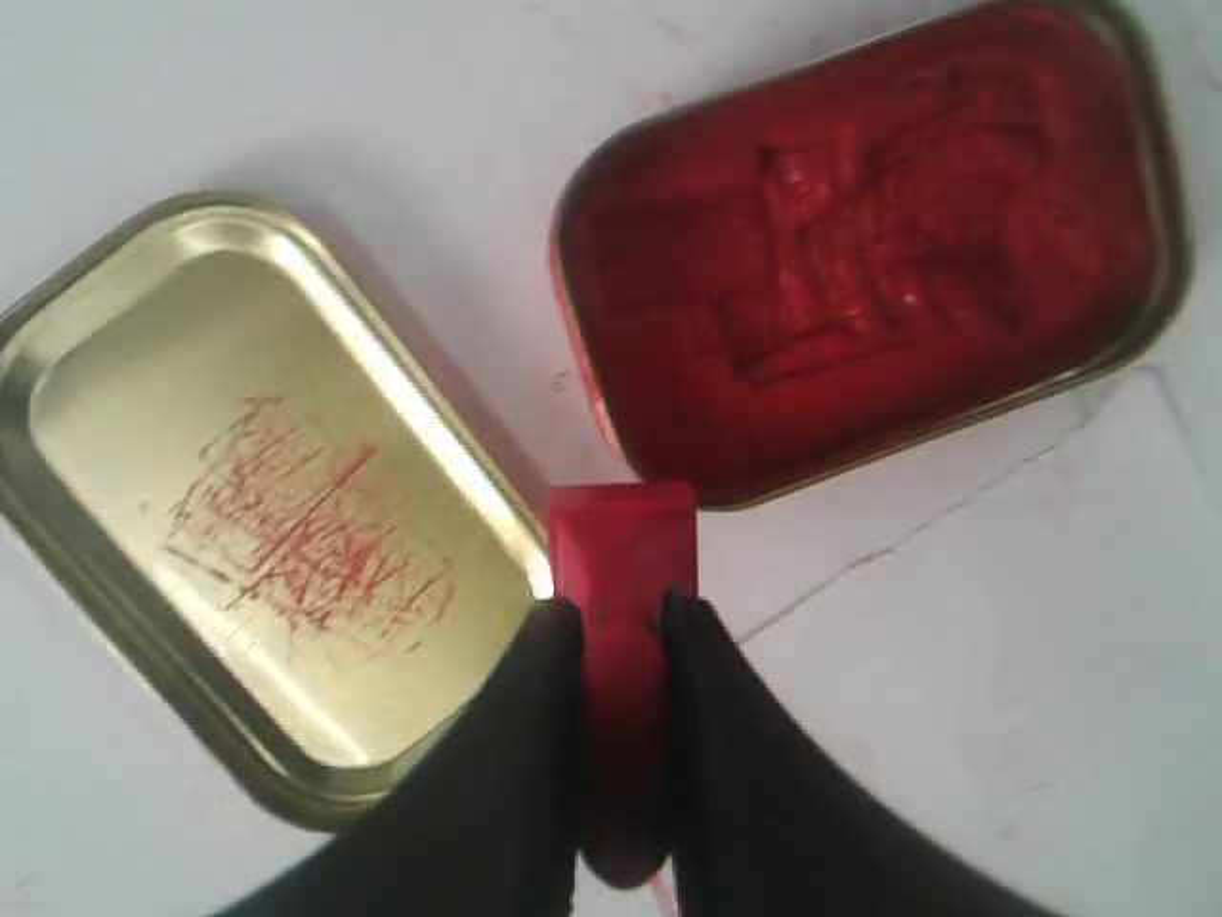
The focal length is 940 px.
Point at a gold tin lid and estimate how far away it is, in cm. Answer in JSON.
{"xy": [239, 472], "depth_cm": 21.1}
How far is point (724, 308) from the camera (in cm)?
21.0
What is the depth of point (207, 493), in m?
0.211
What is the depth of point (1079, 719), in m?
0.241
